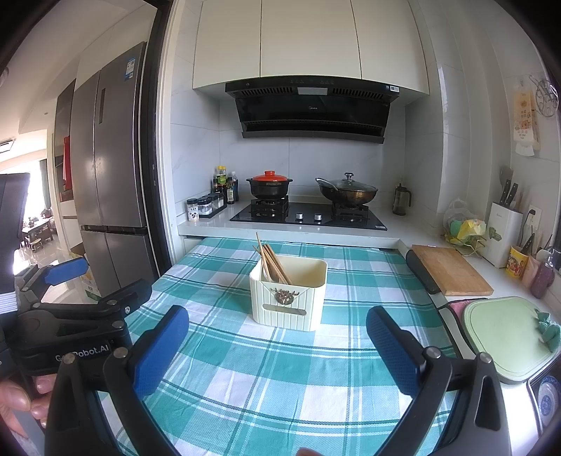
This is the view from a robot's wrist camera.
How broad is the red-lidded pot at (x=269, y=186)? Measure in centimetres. 20.4 cm or so.
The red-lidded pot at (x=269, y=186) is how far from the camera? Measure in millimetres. 1087 mm from the camera.
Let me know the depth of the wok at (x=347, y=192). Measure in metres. Depth: 0.964 m.
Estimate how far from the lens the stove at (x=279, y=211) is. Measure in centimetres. 112.5 cm or so.
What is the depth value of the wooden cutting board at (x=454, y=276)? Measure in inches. Somewhere near 18.9 in.
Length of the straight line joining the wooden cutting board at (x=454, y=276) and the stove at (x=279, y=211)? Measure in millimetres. Somewhere around 872 mm.
